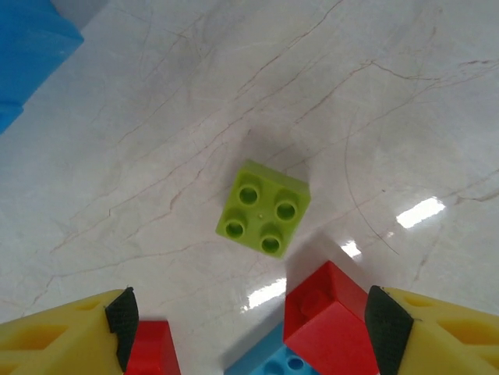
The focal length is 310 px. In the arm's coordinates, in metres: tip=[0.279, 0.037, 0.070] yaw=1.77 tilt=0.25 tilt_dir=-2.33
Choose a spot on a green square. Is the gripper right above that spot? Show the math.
Green square: at (263, 208)
Spot straight below the gripper: (263, 250)
Gap right in the picture: about 0.000 m
Gap up in the picture: about 0.017 m
Picture right, in the arm's axes = (cos(yaw), sin(yaw)) = (cos(1.77), sin(1.77)) = (-0.198, 0.980)
Picture up, in the arm's axes = (-sin(yaw), cos(yaw)) = (-0.980, -0.198)
Move = gap right * picture right + gap up * picture up = 0.000 * (-0.198, 0.980) + 0.017 * (-0.980, -0.198) = (-0.017, -0.003) m
Target = tip + move = (0.279, 0.037) + (-0.017, -0.003) = (0.262, 0.034) m
Length of the move = sqrt((-0.017)^2 + (-0.003)^2) = 0.017 m
Lined up (within 0.02 m)? 0.017 < 0.02, so yes
